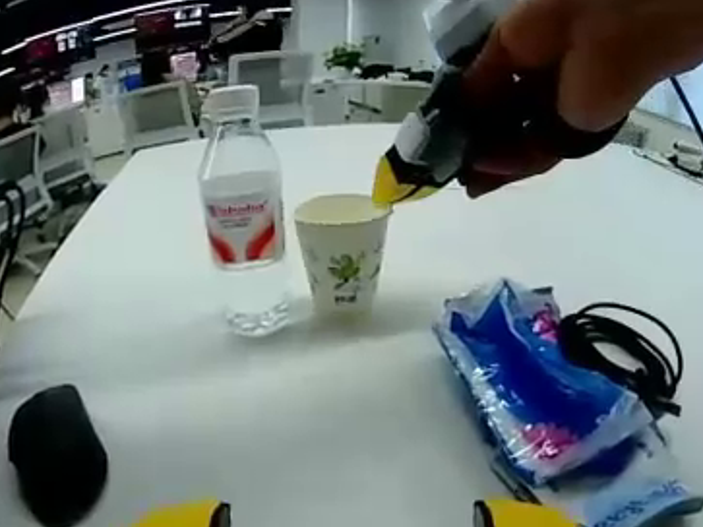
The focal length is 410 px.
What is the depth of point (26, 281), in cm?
177.0
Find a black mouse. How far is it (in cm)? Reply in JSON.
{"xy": [59, 456], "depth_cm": 18.0}
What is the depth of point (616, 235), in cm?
49.4
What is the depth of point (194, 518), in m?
0.094
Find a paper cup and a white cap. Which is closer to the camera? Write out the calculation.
Paper cup: at (343, 227), depth ≈ 26.1 cm
White cap: at (227, 101), depth ≈ 21.1 cm
Comparison: 21.1 < 26.1
Closer: white cap
